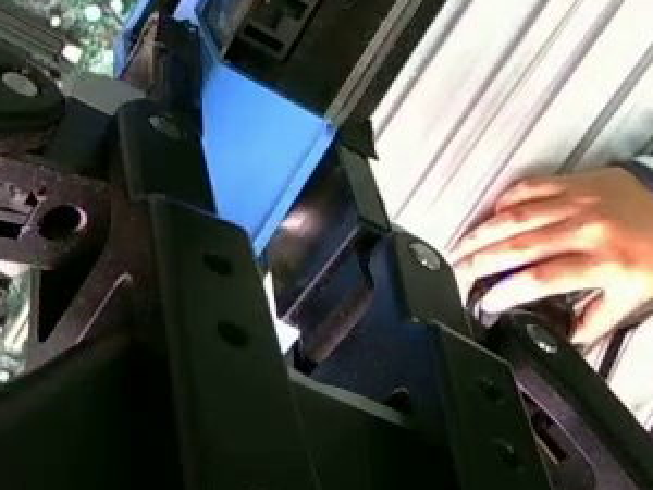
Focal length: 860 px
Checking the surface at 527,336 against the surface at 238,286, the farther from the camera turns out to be the surface at 527,336.
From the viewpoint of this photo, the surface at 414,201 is 53.7 cm away.
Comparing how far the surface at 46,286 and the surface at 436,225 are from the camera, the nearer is the surface at 46,286.
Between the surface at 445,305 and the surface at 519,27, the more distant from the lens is the surface at 519,27.
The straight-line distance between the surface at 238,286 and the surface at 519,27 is 45.0 cm.
